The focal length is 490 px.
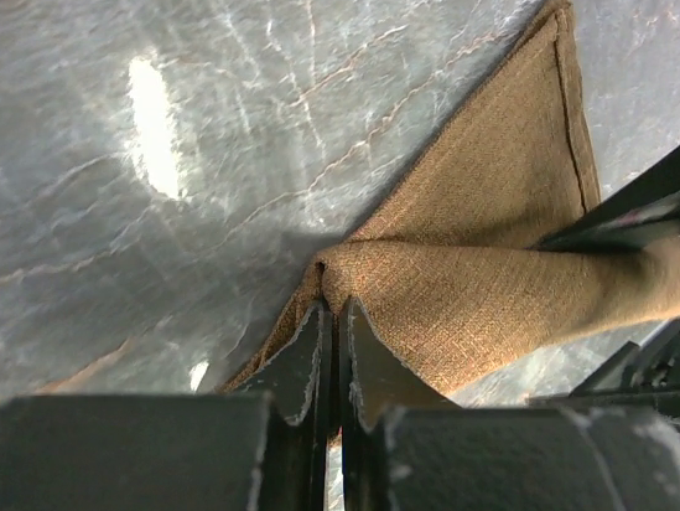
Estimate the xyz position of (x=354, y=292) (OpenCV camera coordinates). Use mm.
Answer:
(5, 11, 151)

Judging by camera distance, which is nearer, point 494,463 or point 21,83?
point 494,463

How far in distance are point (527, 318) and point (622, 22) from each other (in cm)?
14.7

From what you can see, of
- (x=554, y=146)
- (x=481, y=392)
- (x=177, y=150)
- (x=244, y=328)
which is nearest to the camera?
(x=177, y=150)

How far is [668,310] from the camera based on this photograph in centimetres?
24.0

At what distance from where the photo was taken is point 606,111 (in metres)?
0.24

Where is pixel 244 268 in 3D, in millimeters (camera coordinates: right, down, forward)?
(-26, 4, 135)

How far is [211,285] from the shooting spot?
130 millimetres

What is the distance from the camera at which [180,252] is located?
0.397 ft

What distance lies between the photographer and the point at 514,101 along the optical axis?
0.18m

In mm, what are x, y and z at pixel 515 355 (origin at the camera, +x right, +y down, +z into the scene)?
(68, 39, 188)

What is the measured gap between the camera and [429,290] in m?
0.16

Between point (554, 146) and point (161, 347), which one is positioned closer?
point (161, 347)

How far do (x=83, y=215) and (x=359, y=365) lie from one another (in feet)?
0.22

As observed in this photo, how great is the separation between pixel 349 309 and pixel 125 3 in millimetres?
86

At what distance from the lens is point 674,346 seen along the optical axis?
18.65 inches

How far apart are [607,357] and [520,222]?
0.824ft

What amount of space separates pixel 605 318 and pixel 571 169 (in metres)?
0.07

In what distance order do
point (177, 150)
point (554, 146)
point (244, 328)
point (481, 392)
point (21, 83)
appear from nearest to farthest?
1. point (21, 83)
2. point (177, 150)
3. point (244, 328)
4. point (554, 146)
5. point (481, 392)

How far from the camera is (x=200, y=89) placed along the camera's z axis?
0.11 metres

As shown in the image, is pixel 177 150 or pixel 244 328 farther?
pixel 244 328

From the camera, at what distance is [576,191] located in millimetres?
232

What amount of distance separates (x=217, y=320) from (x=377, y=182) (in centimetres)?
6.5
